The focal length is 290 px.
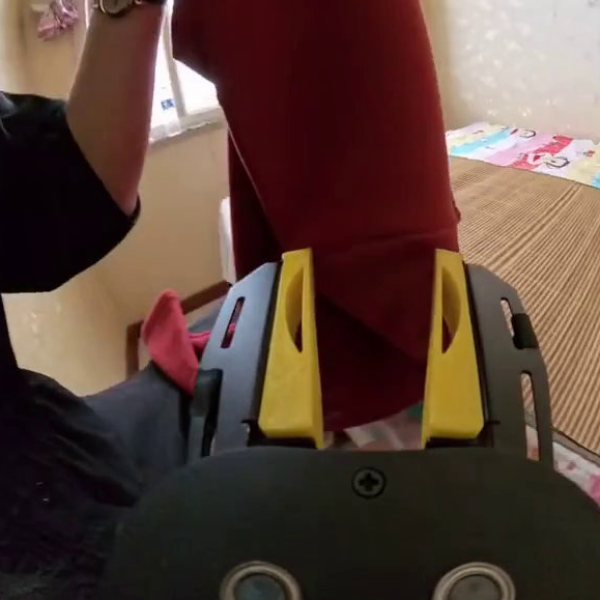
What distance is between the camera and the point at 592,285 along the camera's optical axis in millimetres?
322

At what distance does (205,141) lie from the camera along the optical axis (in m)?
1.288

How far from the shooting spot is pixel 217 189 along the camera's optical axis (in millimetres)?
1437

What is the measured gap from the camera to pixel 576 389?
232 millimetres

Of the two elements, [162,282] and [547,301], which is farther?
[162,282]

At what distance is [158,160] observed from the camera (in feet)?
4.079

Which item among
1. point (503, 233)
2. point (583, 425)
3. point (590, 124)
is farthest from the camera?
point (590, 124)

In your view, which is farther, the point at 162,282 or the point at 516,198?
the point at 162,282

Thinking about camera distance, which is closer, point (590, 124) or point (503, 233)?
point (503, 233)

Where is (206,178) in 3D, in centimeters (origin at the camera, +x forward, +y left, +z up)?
(138.9, 49.5, 59.0)

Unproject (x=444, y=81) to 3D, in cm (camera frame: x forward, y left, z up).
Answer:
(141.8, -89.5, 145.2)

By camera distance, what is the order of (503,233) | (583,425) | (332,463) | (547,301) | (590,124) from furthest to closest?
(590,124) → (503,233) → (547,301) → (583,425) → (332,463)

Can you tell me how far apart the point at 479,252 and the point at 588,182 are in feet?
2.031

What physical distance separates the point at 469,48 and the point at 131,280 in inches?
94.56

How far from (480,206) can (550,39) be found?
4.308 feet

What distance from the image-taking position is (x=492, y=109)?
4.055ft

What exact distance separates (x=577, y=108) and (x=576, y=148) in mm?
323

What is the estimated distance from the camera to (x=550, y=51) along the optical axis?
2.416ft

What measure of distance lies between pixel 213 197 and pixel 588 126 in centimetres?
200.6

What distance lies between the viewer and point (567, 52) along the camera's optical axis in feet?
2.179

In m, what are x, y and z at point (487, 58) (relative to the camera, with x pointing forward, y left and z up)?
(1.075, -1.028, 1.411)

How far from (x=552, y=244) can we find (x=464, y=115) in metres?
1.572

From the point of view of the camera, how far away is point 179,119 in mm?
1235
